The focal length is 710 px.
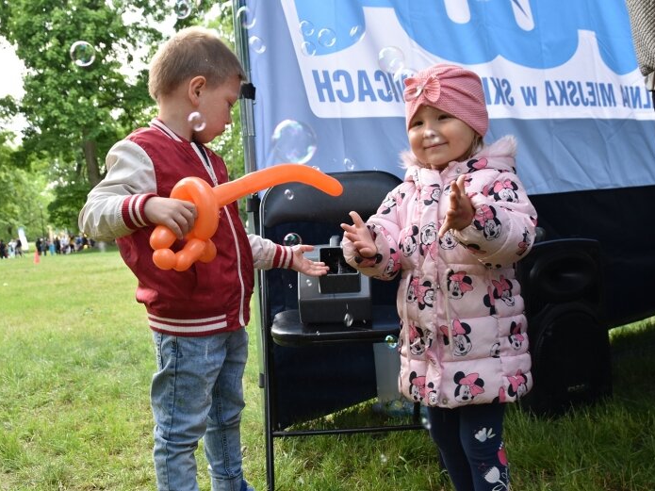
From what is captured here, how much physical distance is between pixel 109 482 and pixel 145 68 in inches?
826

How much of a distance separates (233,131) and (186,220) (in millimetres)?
6579

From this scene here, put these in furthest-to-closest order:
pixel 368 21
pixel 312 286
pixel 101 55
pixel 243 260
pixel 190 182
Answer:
1. pixel 101 55
2. pixel 368 21
3. pixel 312 286
4. pixel 243 260
5. pixel 190 182

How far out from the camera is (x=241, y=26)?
9.30 feet

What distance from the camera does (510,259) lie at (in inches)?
65.7

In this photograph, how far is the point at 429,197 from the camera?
179 centimetres

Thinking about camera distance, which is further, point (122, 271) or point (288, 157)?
point (122, 271)

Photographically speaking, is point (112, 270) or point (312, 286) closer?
point (312, 286)

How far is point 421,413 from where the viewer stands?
2.98 metres

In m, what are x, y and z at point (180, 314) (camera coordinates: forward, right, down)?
(1.85, -0.38, 0.18)

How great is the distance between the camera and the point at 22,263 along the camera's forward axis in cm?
1883

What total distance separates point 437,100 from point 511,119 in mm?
1807

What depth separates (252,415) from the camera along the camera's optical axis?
3199 mm

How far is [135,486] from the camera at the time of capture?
2.44m

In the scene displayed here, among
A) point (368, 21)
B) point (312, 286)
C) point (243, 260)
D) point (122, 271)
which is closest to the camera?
point (243, 260)

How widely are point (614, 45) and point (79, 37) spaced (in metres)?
17.8

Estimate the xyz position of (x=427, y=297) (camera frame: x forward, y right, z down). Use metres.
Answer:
(1.77, 0.25, 0.13)

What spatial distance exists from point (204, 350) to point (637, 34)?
139 cm

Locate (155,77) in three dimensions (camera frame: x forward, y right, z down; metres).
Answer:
(1.91, -0.46, -0.45)

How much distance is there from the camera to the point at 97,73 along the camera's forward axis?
1973 centimetres

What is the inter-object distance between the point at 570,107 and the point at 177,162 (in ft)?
8.09

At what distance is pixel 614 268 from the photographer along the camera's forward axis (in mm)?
3936

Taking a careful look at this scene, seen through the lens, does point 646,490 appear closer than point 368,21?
Yes
